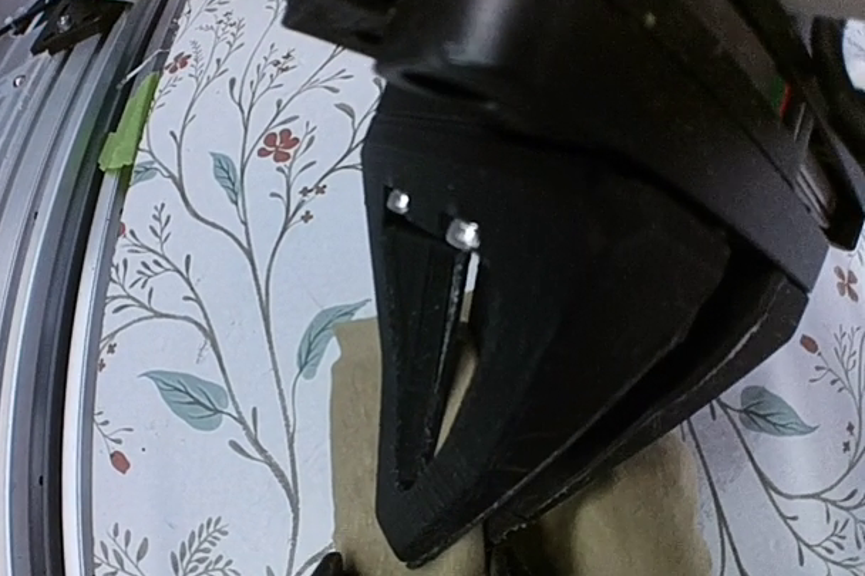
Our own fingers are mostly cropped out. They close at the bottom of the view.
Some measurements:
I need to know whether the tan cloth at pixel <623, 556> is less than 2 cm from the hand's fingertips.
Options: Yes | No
No
